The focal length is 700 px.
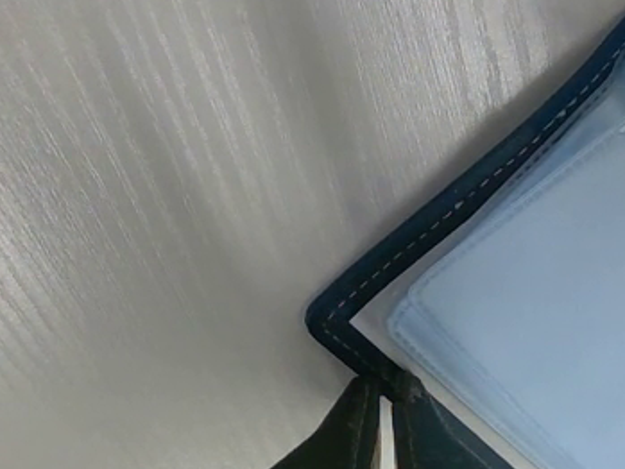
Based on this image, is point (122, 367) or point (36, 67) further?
point (122, 367)

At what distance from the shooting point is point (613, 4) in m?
0.124

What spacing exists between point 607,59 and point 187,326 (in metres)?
0.093

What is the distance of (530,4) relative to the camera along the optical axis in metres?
0.122

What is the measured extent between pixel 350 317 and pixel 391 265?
0.044 ft

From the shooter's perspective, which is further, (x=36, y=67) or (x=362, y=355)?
(x=362, y=355)

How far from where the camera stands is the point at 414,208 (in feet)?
0.438

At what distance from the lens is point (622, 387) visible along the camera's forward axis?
14.7 cm

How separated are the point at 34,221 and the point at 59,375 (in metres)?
0.031

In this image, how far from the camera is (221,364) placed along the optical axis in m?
0.140

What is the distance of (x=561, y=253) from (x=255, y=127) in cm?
6.3

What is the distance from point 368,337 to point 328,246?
0.021 meters

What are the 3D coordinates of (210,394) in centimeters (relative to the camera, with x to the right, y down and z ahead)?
(-2.1, 3.3, 14.3)

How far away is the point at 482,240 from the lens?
13.1cm

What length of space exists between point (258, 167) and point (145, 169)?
1.9 centimetres

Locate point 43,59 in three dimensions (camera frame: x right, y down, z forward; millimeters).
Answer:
(-41, -27, 116)

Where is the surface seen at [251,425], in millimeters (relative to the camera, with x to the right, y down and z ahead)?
(-13, 40, 147)

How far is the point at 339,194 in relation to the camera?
0.130 m

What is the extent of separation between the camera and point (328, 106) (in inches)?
4.90

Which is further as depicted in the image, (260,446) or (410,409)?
(260,446)

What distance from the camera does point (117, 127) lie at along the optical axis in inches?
4.77
